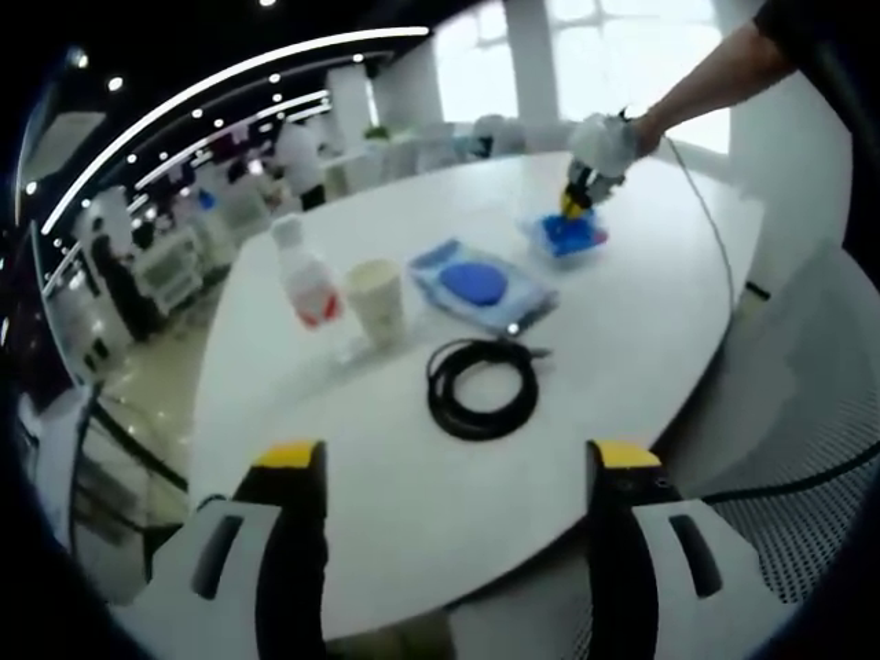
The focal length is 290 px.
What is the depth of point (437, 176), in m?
1.048
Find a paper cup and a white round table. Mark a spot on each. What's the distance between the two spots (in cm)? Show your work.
Paper cup: pixel (378, 301), depth: about 30.3 cm
White round table: pixel (645, 344), depth: about 28.5 cm
Gap in the image plane: about 30.5 cm
Depth gap = 30.3 - 28.5 = 1.8 cm
Straight-line distance = sqrt(gap in the image plane^2 + depth gap^2) = sqrt(30.5^2 + 1.8^2) = 30.6 cm
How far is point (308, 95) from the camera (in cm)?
397.1
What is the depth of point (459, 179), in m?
0.964
